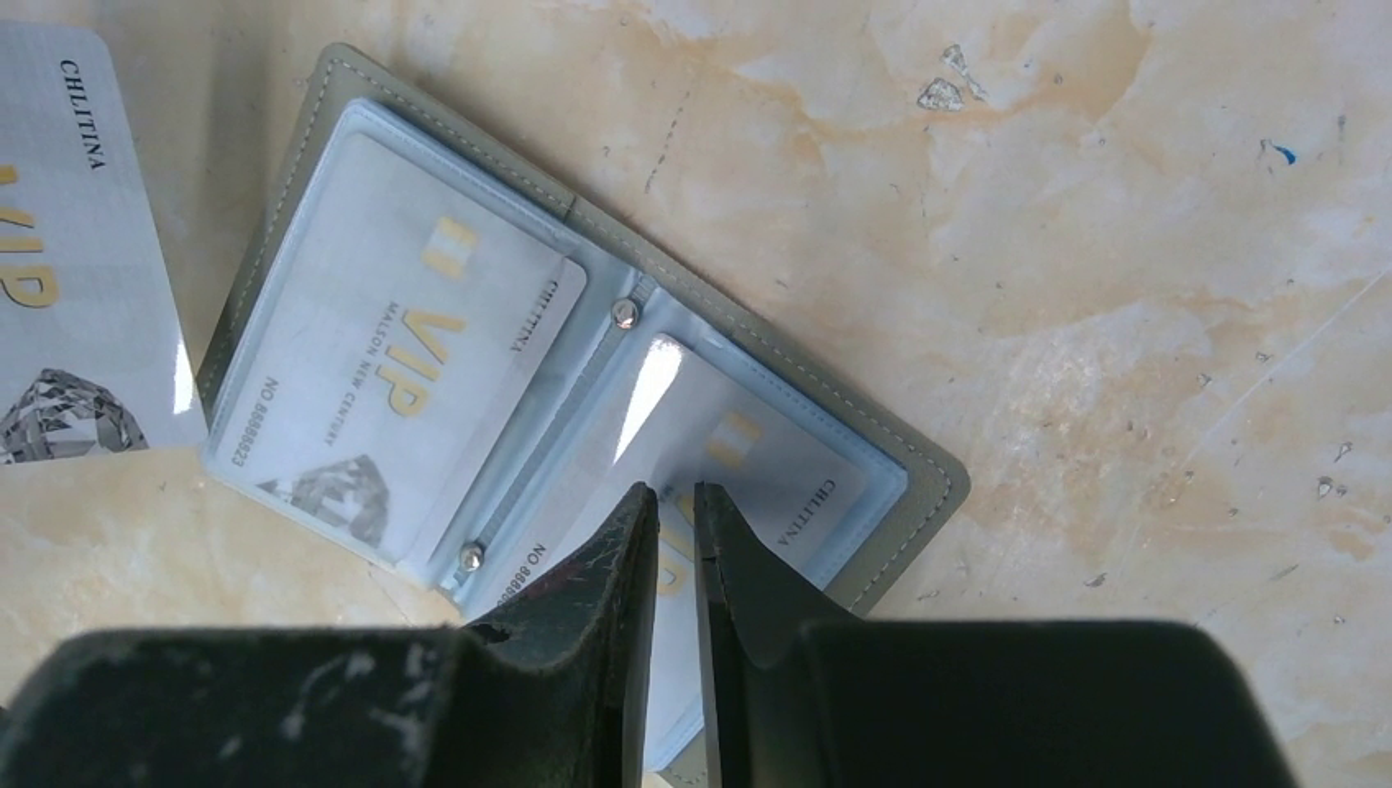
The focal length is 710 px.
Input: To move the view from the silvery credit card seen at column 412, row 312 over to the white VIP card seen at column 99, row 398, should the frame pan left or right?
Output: left
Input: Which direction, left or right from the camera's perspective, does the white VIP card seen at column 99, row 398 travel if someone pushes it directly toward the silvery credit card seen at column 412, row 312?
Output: right
